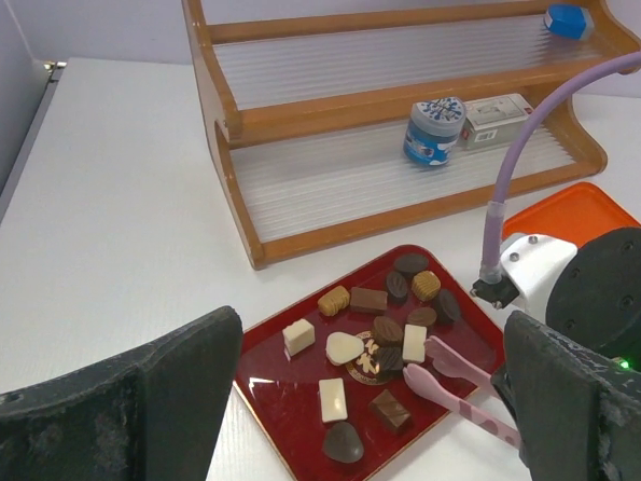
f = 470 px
1. Could you estimate how far the chocolate located at (389, 410) is from the fingertips of the gripper? Answer in metres. Roughly is fine. Leave out the unit.
0.28
2. Which way is the dark red tray located at (278, 382), left or right of the gripper jaws?
left
3. how far forward must the claw go to be level with the blue-capped jar
Answer in metres. Roughly is fine. Leave out the unit.
0.39
4. The blue-capped jar, relative to the gripper: left side or right side?
right
5. How far should I advance the hand so its fingertips are level with the dark red tray located at (278, 382)? Answer in metres. Roughly is fine. Leave out the unit.
0.10
